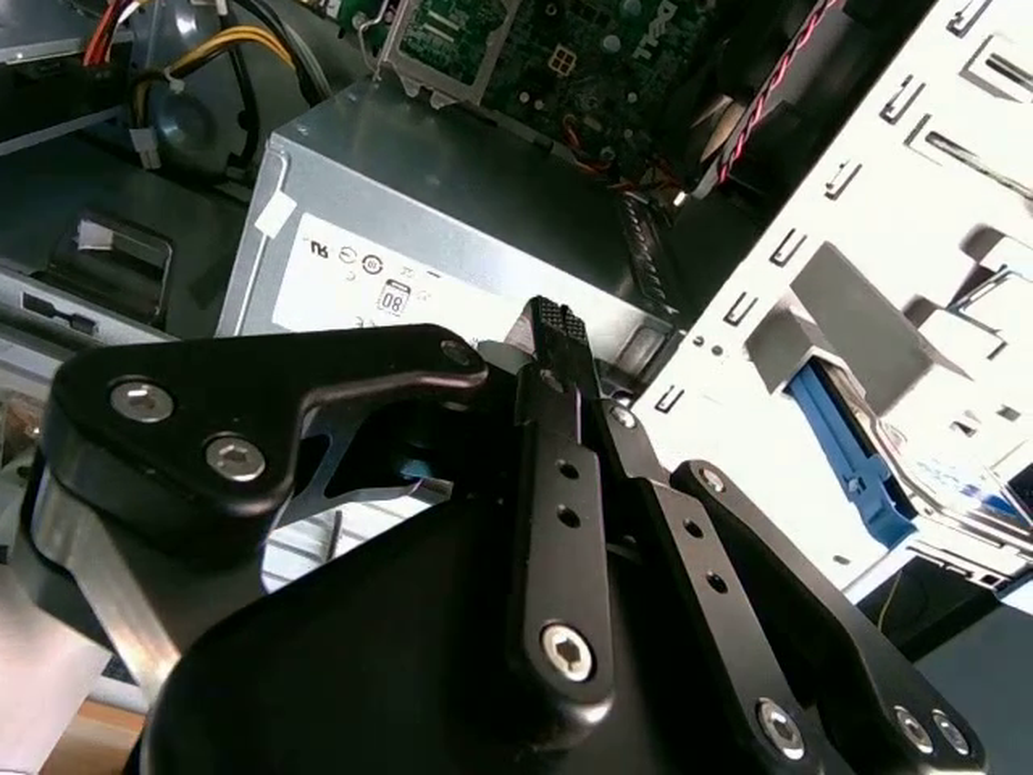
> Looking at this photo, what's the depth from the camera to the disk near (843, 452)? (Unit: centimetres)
About 30.4 centimetres.
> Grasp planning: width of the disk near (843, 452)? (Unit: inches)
I'd put it at 0.8 inches.
